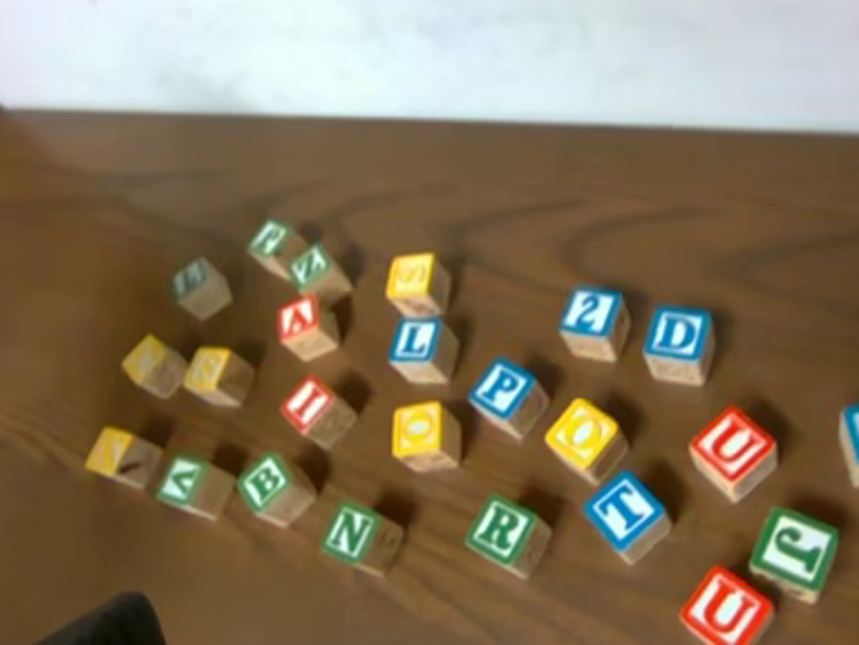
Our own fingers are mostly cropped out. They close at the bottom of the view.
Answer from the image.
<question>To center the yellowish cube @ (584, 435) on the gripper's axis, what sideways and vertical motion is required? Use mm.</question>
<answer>38mm to the right; 117mm down.</answer>
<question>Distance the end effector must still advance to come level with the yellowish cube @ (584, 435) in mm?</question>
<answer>261mm.</answer>
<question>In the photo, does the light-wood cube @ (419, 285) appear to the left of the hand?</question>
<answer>Yes.</answer>
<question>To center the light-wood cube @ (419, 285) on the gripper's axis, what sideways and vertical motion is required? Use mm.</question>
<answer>60mm to the left; 72mm down.</answer>
